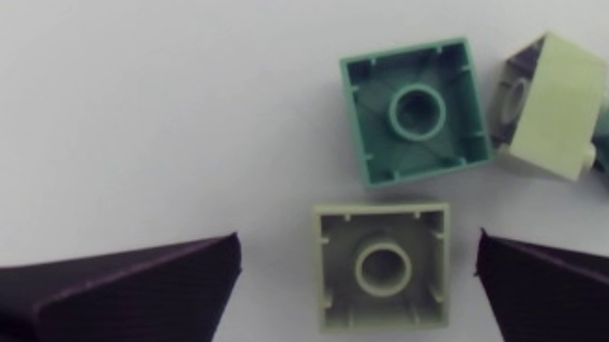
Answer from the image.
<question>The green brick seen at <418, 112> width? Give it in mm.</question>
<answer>Close to 30 millimetres.</answer>
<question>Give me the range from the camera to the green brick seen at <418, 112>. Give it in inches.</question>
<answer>Looks like 4.0 inches.</answer>
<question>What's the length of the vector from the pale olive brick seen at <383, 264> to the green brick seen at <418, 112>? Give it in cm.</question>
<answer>It comes to 3.9 centimetres.</answer>
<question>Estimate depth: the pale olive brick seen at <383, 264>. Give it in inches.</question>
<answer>Depth: 4.0 inches.</answer>
